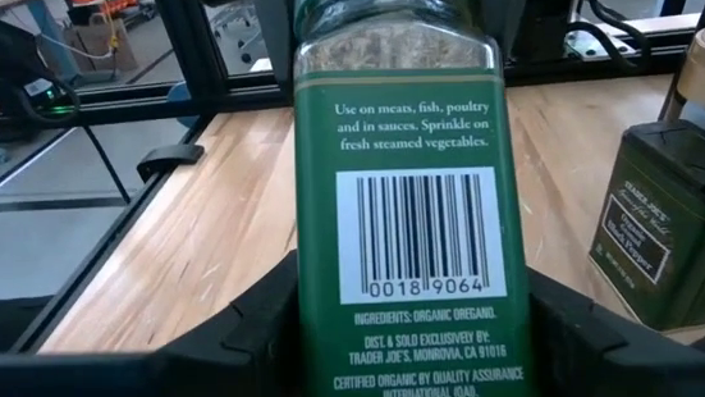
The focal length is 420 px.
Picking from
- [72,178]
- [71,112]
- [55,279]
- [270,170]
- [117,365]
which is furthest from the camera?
[72,178]

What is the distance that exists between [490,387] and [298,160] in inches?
2.09

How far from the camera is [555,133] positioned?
349 millimetres

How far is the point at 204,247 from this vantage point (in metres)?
0.287

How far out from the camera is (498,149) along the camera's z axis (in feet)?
0.261

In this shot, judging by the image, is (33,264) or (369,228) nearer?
(369,228)

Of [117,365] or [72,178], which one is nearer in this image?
[117,365]

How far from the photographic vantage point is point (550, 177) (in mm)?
301

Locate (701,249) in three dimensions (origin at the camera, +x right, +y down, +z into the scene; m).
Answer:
(0.139, 0.020, 0.161)

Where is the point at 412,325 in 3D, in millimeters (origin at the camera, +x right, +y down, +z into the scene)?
(10, 22, 70)

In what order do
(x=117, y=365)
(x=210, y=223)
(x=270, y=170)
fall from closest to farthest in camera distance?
(x=117, y=365), (x=210, y=223), (x=270, y=170)

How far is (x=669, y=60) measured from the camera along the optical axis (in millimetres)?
398

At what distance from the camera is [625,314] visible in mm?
202

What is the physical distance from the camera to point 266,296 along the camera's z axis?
0.257 feet

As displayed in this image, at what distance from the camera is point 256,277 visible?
259 millimetres

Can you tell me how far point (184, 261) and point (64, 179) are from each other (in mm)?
1904

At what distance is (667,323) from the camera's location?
0.189 metres

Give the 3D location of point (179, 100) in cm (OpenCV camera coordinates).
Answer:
(-19.2, -10.9, 46.3)

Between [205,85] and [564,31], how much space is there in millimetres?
373

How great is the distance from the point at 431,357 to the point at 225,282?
211 mm

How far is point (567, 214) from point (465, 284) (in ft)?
0.752

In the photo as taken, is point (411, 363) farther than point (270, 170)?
No

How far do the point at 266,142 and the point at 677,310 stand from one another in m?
0.336
